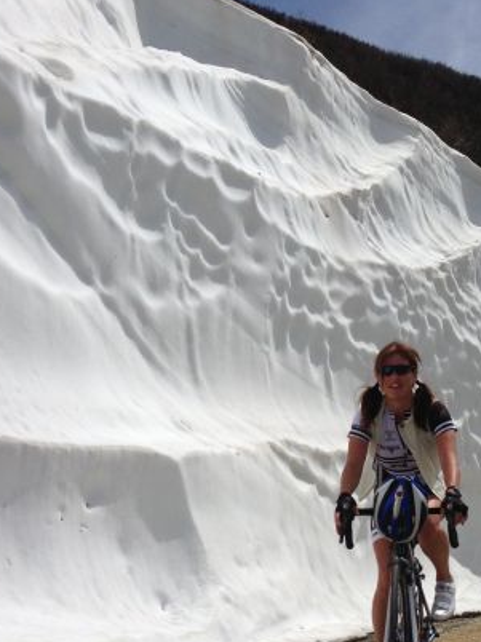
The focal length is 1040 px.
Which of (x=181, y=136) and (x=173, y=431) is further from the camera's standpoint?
(x=181, y=136)

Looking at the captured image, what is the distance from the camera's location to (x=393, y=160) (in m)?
12.5

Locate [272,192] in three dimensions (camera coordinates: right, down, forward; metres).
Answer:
(0.31, -1.22, 9.99)

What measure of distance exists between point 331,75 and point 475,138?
14340 millimetres

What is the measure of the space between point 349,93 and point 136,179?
16.9ft

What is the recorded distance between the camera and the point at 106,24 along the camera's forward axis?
9.51m

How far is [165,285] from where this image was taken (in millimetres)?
8151

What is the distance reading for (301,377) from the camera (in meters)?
9.18

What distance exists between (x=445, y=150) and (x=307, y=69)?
261cm

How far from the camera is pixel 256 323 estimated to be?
8.98 m

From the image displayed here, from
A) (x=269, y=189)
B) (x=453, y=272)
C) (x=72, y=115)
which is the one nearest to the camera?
(x=72, y=115)

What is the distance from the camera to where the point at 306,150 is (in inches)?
444

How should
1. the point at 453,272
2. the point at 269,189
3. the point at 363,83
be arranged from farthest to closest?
the point at 363,83, the point at 453,272, the point at 269,189

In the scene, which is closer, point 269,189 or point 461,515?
point 461,515

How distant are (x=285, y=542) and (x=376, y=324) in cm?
356

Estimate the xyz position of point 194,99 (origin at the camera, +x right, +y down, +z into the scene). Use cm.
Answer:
(-43, -207, 994)

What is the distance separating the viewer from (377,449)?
4.56m

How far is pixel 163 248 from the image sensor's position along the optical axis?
8.33 metres

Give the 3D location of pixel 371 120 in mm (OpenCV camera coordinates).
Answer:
(1619, -2468, 12929)

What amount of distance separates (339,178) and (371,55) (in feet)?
59.7

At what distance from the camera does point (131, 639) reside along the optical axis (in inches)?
210

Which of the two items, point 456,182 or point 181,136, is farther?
point 456,182

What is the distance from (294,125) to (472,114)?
59.6 feet
